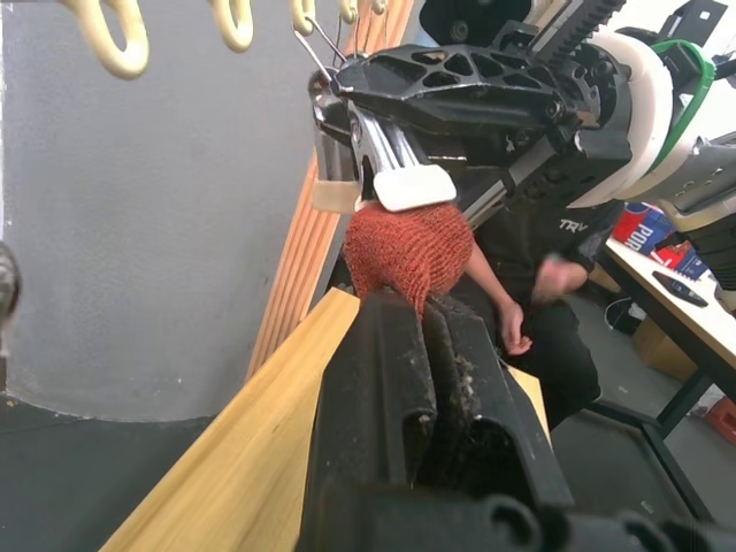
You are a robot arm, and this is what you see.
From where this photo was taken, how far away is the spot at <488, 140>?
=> Approx. 0.14 m
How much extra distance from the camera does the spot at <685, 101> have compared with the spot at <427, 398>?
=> Approx. 0.11 m
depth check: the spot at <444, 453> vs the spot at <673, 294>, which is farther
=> The spot at <673, 294>
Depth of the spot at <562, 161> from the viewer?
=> Approx. 0.14 m
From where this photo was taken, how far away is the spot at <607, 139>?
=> Approx. 0.14 m
